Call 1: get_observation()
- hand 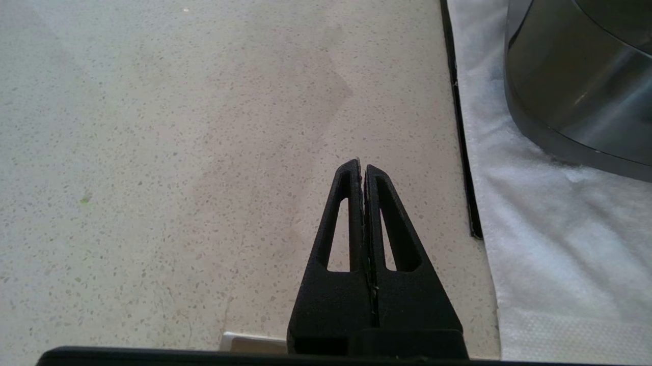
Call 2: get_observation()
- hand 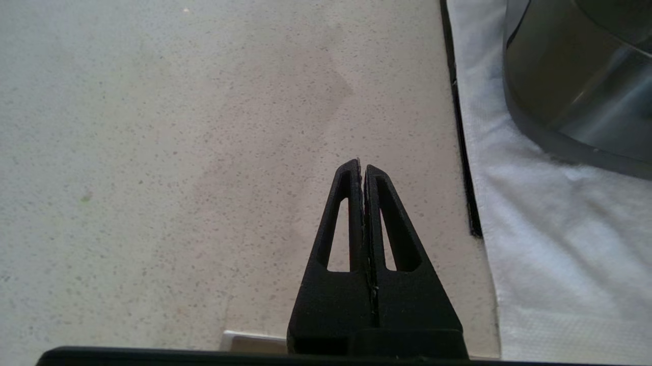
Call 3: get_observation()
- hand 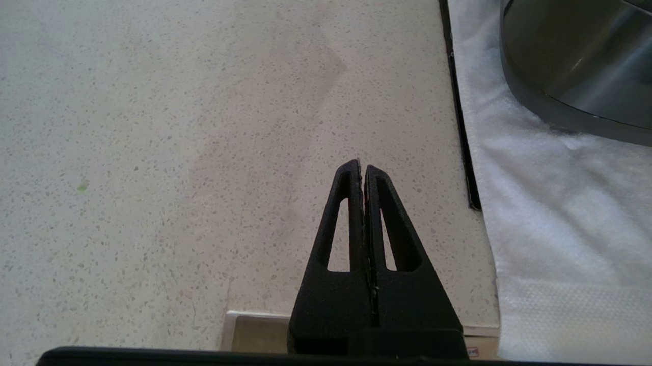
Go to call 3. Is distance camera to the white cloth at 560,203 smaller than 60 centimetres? yes
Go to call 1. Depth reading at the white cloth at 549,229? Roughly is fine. Somewhere near 31 centimetres.
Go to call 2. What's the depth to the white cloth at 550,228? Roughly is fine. The camera is 31 centimetres from the white cloth at 550,228.
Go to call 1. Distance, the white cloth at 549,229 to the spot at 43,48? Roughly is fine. ~62 centimetres
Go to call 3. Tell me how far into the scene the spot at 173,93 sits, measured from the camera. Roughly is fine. Approximately 37 centimetres.
